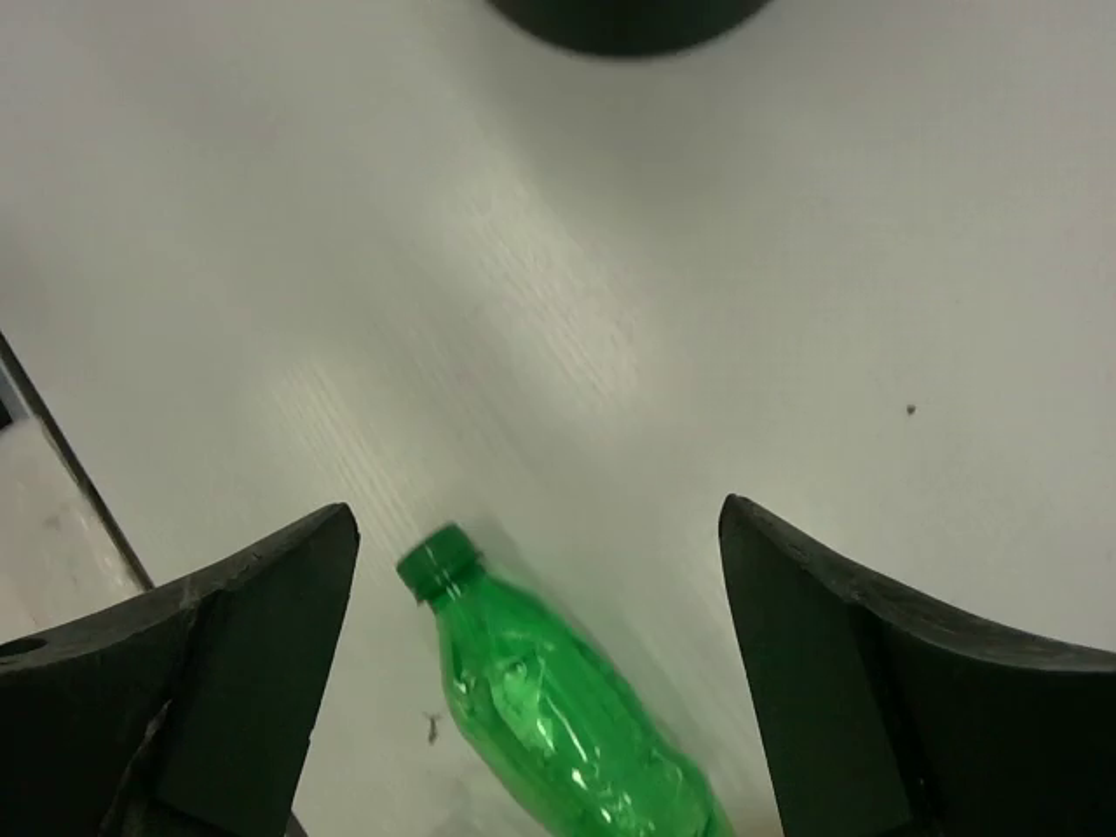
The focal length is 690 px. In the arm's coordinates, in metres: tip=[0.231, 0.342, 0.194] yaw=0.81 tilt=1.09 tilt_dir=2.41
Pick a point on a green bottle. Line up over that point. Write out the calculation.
Green bottle: at (558, 715)
Where the gripper would land: (572, 543)
Gap right in the picture ≈ -0.004 m
Gap up in the picture ≈ -0.063 m
Picture right, in the arm's axes = (cos(yaw), sin(yaw)) = (cos(0.81), sin(0.81)) = (0.689, 0.724)
Picture up, in the arm's axes = (-sin(yaw), cos(yaw)) = (-0.724, 0.689)
Move = gap right × picture right + gap up × picture up = -0.004 × (0.689, 0.724) + (-0.063) × (-0.724, 0.689) = (0.043, -0.046) m
Goal = tip + move = (0.231, 0.342) + (0.043, -0.046) = (0.274, 0.296) m
Distance to move = √(0.043² + (-0.046)²) = 0.063 m
Lined up before moving (within 0.02 m)? 0.063 ≥ 0.02, so no
